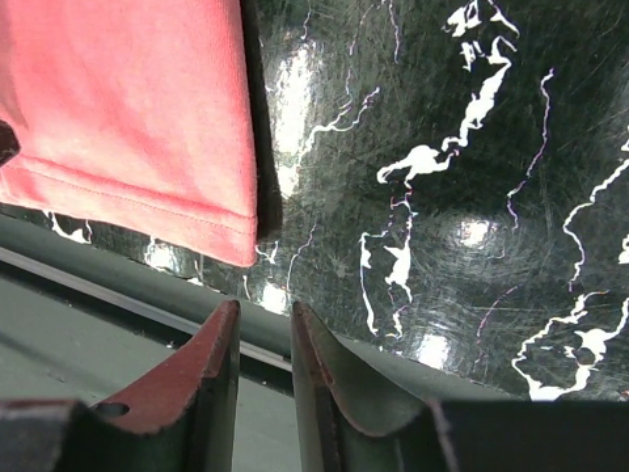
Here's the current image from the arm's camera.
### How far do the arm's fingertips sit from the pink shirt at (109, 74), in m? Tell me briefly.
Approximately 0.106 metres.

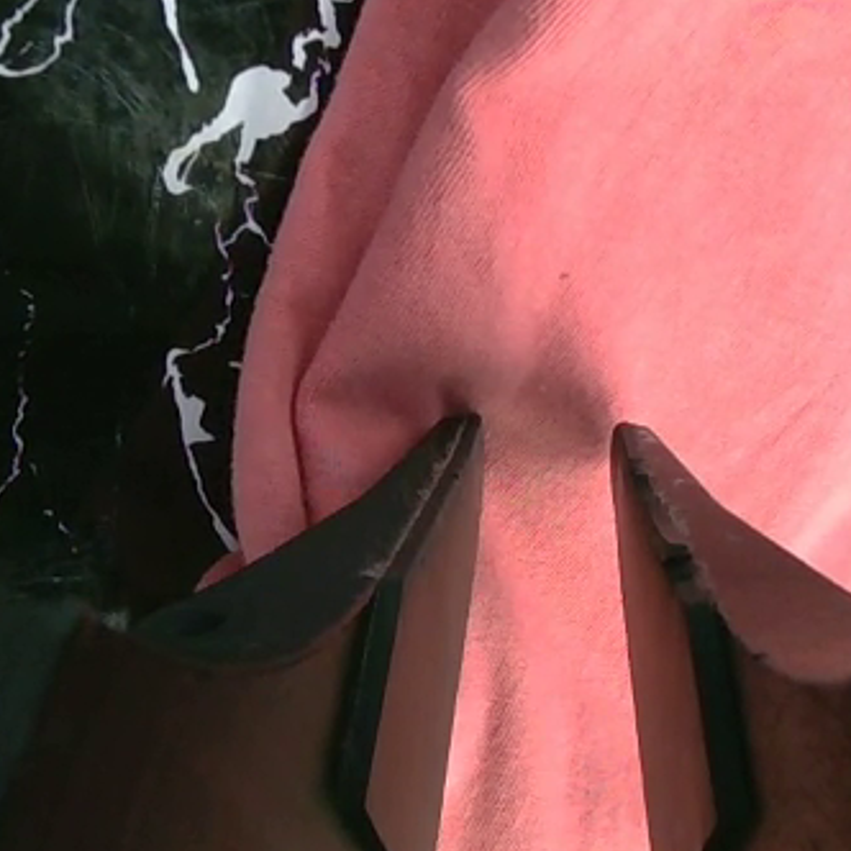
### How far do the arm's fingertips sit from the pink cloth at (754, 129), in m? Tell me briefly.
Approximately 0.063 metres.

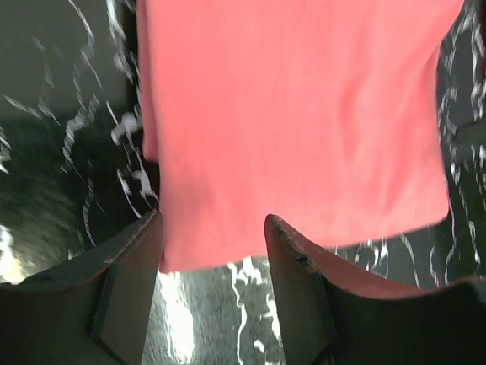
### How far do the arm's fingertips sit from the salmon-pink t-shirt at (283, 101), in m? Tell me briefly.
Approximately 0.105 metres.

